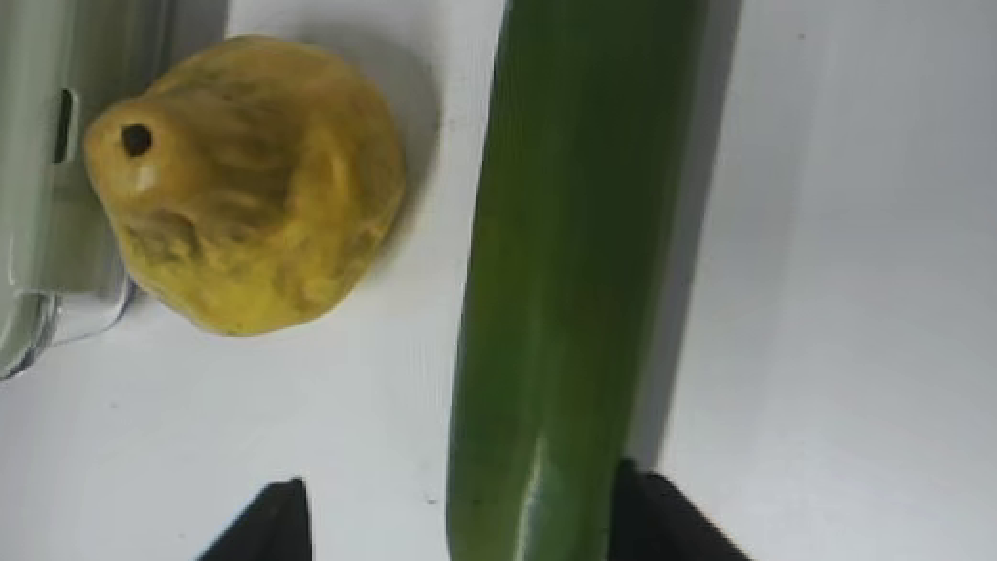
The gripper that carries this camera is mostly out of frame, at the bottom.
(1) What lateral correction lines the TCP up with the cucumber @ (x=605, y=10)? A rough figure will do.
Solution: Right by 3 centimetres
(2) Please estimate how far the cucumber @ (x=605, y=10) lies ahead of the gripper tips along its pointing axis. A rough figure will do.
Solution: 9 centimetres
